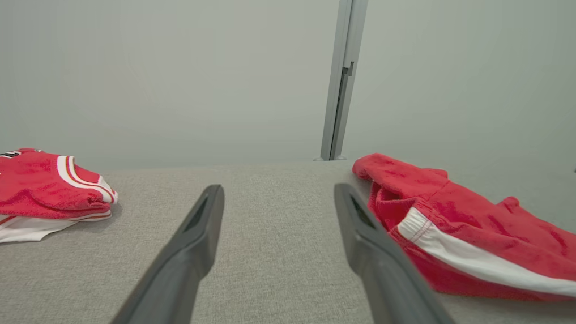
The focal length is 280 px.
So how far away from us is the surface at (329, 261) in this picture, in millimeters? 261
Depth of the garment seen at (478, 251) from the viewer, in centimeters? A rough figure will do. 22
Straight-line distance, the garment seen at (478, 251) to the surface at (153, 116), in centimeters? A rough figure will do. 66
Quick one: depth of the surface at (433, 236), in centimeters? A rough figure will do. 22
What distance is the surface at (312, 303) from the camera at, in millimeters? 224
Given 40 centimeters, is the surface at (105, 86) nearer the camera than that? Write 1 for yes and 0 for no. 0
